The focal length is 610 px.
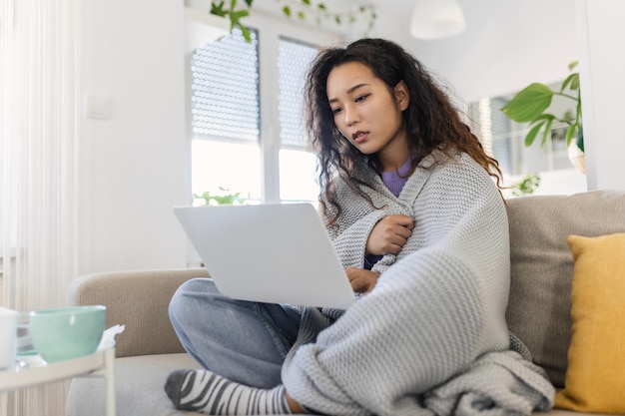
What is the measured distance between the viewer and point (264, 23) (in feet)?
11.5

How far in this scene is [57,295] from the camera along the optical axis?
6.45 feet

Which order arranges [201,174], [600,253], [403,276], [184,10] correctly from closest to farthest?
[403,276], [600,253], [184,10], [201,174]

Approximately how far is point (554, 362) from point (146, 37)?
1.83 metres

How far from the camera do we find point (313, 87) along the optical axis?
156cm

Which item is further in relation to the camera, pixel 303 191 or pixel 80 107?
pixel 303 191

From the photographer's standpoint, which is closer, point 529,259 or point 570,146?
point 529,259

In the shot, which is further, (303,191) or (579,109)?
(303,191)

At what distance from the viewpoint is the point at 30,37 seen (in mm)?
1955

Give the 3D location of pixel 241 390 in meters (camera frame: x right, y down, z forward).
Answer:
(-0.11, 0.29, 0.99)

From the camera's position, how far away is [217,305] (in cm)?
115

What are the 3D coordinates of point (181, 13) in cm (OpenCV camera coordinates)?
(-51, -76, 238)

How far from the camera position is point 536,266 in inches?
46.2

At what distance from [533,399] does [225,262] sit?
0.55m

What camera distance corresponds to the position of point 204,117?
3170mm

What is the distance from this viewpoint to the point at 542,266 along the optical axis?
1165 mm

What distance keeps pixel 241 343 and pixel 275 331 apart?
0.07 m

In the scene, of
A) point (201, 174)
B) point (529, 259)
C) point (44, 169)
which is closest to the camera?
point (529, 259)

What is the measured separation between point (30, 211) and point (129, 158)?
0.41m

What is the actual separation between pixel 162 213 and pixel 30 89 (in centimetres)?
63

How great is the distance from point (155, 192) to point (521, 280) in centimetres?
149

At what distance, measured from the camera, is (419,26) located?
2971 mm

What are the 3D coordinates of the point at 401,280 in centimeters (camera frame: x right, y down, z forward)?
(12, 10, 84)
